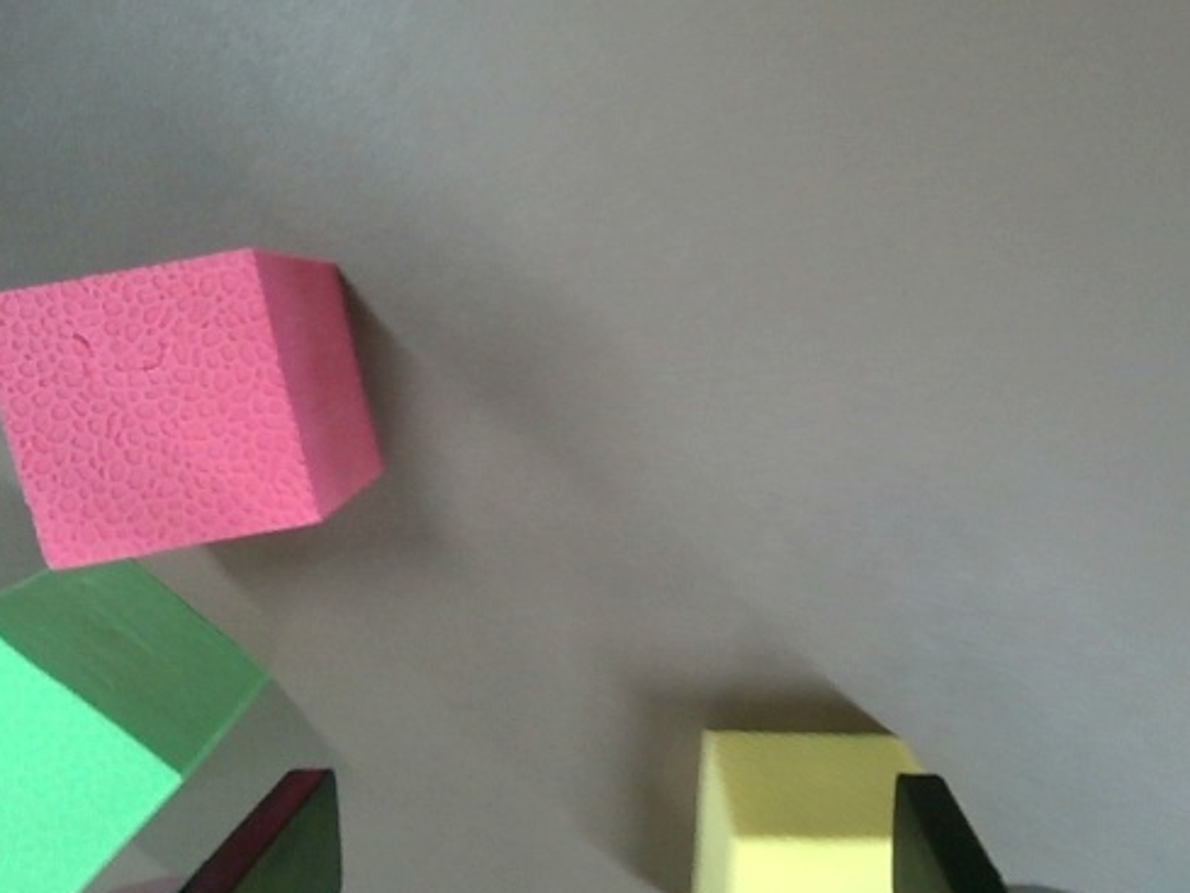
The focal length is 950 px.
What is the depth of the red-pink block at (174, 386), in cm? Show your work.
Actual size ~ 6.0 cm
Edges: (153, 266), (203, 544)
Size in the image = sqrt((203 - 153)**2 + (544 - 266)**2) = 282 px
Distance from the camera = focal length * actual size / size in the image = 950 * 6.0 / 282 = 20.2 cm
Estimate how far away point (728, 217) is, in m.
0.261
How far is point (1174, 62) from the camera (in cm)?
26.3
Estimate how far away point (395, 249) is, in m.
0.256
